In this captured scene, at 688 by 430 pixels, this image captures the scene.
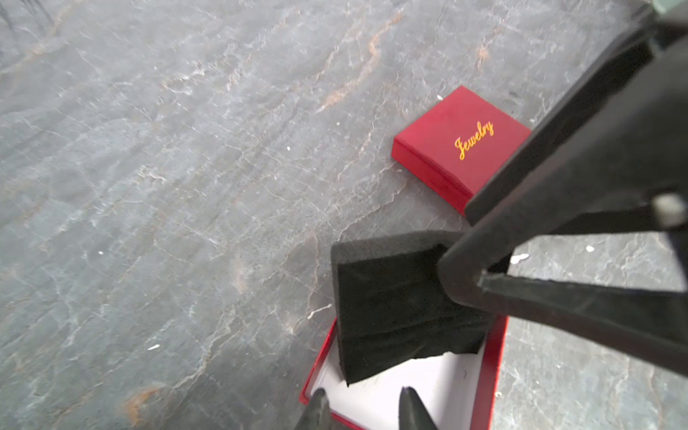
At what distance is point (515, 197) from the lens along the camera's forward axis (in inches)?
2.89

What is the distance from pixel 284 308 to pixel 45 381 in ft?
0.407

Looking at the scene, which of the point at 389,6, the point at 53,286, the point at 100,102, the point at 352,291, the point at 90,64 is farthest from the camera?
the point at 389,6

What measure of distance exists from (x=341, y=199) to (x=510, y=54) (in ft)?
0.795

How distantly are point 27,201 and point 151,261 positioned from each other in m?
0.101

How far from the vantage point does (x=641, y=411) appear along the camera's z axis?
0.149 metres

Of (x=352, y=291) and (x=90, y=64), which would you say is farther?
(x=90, y=64)

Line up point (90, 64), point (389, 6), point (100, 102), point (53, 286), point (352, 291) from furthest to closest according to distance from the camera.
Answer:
point (389, 6) > point (90, 64) > point (100, 102) > point (53, 286) > point (352, 291)

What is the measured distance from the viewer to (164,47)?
30.1cm

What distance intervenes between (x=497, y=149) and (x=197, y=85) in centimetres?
25.4

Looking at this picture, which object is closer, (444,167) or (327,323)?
(327,323)

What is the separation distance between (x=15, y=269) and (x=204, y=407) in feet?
0.477

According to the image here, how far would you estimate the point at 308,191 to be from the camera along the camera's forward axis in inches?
8.69

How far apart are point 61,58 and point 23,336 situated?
239mm

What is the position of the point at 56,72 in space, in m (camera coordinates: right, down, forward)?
(-0.247, -0.115, 0.281)

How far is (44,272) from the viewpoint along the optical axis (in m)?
0.191

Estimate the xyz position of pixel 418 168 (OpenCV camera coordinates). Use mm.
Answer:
(56, -32, 220)

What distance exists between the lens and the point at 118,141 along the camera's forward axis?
24.3cm

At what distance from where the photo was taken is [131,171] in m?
0.229

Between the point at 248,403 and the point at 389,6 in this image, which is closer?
the point at 248,403

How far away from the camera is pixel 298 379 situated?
0.525ft

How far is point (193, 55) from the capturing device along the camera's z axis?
0.972 feet

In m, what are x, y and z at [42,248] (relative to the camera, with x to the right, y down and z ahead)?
(-0.188, 0.020, 0.199)
